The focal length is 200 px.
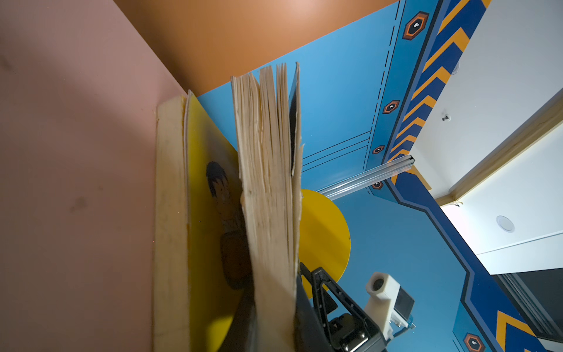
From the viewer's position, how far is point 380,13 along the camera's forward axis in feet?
1.095

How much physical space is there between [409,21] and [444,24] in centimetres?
8.6

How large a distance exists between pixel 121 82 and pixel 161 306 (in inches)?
4.23

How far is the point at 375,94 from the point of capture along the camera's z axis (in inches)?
18.97

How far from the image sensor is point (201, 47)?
304 millimetres

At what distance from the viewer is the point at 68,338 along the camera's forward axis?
2.05 inches

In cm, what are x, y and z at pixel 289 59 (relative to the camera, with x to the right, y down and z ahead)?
(2.8, -19.1, 35.6)

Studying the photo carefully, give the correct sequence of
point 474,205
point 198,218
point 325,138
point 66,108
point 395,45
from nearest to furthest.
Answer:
point 66,108, point 198,218, point 395,45, point 325,138, point 474,205

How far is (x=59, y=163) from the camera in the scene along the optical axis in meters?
0.064

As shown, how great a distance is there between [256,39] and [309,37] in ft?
0.305

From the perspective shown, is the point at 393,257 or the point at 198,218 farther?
the point at 393,257

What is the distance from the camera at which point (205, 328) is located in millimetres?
81

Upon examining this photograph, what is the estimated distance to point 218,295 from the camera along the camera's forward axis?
0.097 meters

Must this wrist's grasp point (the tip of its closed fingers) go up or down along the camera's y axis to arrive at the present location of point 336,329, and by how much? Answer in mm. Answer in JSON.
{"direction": "down", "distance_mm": 114}

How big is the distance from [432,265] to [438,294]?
3.16 inches

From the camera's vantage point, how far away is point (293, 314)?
75 mm

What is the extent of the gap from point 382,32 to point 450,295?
28.50 inches

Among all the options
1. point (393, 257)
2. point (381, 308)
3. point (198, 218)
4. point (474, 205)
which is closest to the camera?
point (198, 218)

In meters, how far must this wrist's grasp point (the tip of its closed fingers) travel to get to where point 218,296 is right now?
0.027

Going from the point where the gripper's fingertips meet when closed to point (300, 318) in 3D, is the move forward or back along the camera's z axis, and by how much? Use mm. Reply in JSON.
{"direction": "back", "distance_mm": 24}

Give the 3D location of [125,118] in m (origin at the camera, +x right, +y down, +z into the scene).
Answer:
(-0.076, -0.026, 0.101)

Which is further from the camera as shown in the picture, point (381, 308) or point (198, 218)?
point (381, 308)

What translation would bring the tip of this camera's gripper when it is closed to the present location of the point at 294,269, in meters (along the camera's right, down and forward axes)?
(0.009, -0.014, -0.014)

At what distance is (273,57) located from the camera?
0.345m

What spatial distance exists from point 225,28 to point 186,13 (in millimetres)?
53

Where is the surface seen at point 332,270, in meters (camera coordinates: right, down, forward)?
(0.107, 0.169, 0.366)
